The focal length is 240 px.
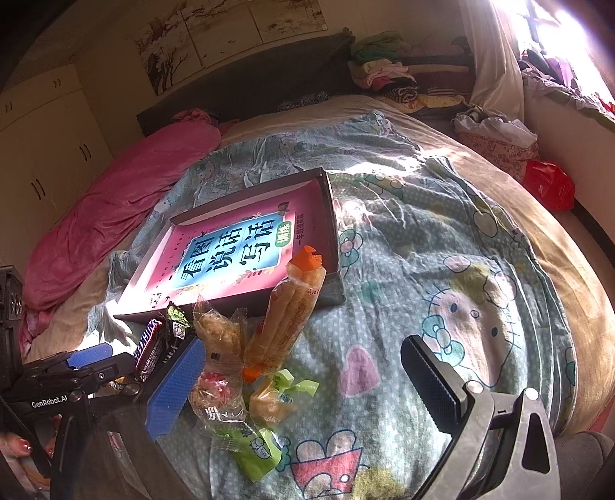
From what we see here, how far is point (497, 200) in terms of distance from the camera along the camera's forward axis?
221 mm

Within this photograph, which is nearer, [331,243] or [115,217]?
[331,243]

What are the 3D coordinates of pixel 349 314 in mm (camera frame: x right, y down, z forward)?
(37, 38, 194)

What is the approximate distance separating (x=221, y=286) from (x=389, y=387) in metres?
0.20

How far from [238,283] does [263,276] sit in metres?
0.03

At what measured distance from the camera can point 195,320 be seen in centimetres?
18.4

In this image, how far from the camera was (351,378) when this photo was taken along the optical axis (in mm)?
152

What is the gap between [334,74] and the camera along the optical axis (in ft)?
4.62

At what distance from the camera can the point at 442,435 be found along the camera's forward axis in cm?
11.0

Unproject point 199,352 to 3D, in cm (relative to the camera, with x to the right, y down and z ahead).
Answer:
(-5.1, 4.0, 10.2)

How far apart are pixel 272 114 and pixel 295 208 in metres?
1.57

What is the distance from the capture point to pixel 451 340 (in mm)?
154

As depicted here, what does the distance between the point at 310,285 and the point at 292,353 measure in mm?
71

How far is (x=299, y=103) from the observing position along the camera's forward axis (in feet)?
4.72

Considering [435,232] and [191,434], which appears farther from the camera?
[435,232]

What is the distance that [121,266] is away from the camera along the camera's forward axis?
1.159 feet

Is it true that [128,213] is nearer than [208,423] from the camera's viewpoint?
No
